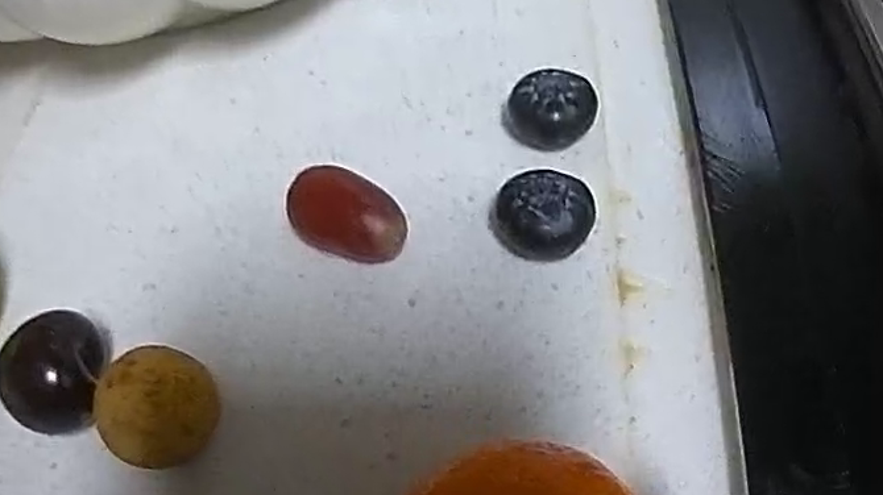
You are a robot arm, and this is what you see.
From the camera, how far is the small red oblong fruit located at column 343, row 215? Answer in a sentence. Seen from the camera, the small red oblong fruit located at column 343, row 215 lies at a depth of 7.1 in.
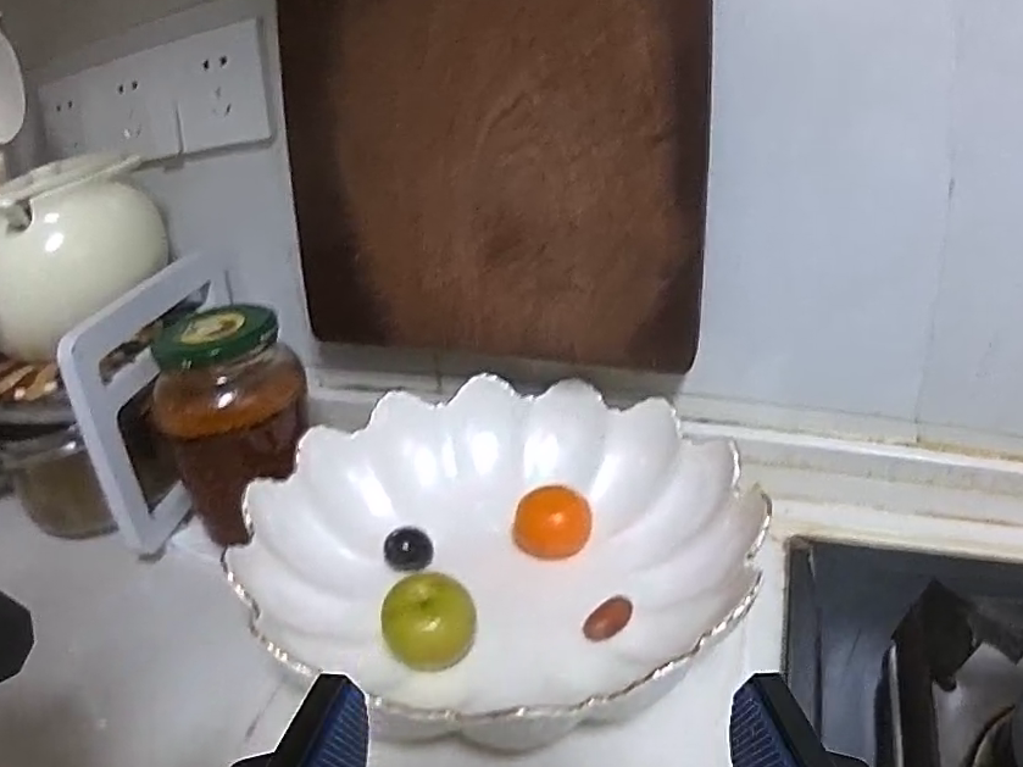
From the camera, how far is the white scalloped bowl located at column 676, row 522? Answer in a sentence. Seen from the camera, the white scalloped bowl located at column 676, row 522 lies at a depth of 17.3 in.
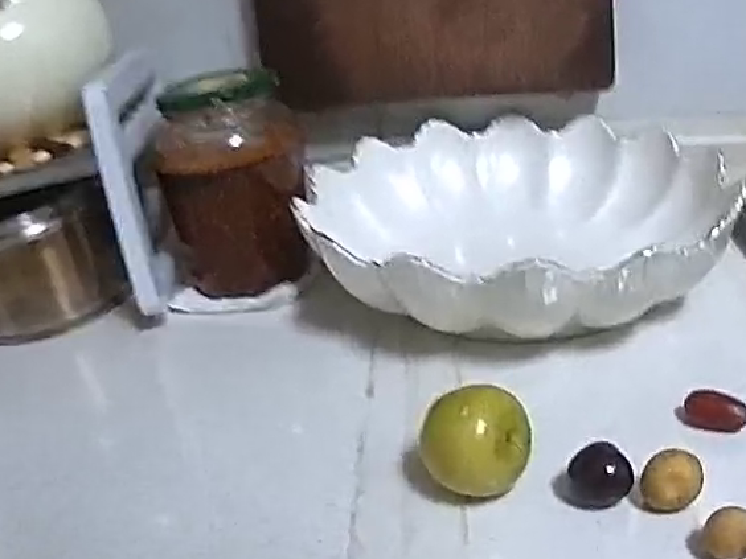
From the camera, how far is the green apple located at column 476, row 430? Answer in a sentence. Seen from the camera, the green apple located at column 476, row 430 lies at a depth of 13.0 in.
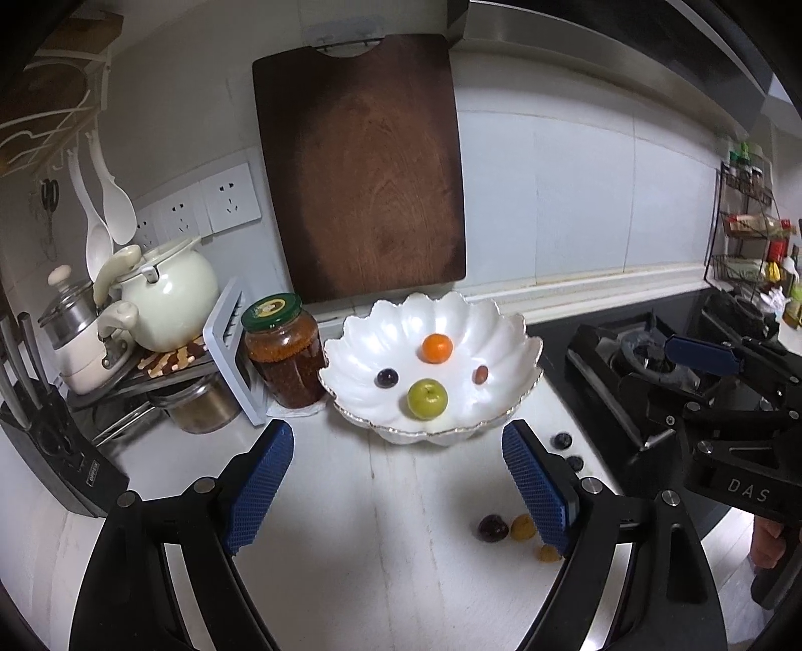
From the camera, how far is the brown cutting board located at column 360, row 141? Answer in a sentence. Seen from the camera, the brown cutting board located at column 360, row 141 lies at a depth of 13.3 in.
